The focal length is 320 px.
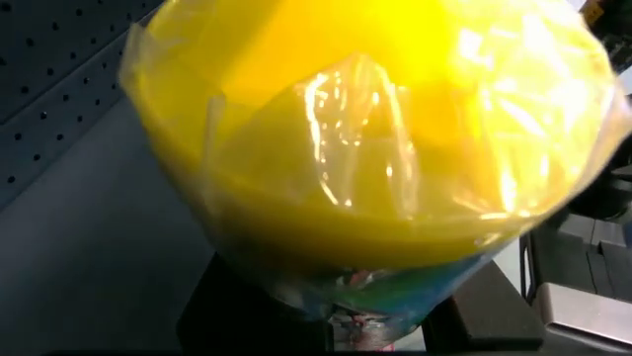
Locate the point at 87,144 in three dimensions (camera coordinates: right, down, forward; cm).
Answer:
(-21.1, -3.7, 29.9)

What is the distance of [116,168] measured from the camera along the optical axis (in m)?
0.283

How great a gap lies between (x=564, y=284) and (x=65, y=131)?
555 millimetres

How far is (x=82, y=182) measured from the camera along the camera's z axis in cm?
27.3

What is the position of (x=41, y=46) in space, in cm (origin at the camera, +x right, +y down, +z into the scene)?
(-21.5, -10.9, 25.4)

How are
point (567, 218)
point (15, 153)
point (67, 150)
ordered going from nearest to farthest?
1. point (15, 153)
2. point (67, 150)
3. point (567, 218)

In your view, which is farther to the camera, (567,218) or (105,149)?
(567,218)

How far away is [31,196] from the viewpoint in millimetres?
264

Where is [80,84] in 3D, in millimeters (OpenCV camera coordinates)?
(-213, -91, 293)

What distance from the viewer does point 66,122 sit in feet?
0.935

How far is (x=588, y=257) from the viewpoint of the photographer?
16.13 inches

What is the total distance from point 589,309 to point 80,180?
1.758 ft

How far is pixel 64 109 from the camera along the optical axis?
28.2 cm

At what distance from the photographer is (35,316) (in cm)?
21.0

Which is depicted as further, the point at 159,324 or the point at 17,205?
the point at 17,205

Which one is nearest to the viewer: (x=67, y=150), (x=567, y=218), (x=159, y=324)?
(x=159, y=324)

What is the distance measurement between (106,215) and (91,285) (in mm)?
57

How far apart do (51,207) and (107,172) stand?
0.154 ft

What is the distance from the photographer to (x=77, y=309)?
0.702ft

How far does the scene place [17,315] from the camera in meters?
0.210

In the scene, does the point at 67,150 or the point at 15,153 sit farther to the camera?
the point at 67,150

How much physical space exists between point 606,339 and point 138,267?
0.462 metres

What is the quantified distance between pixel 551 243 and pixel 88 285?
1.658ft
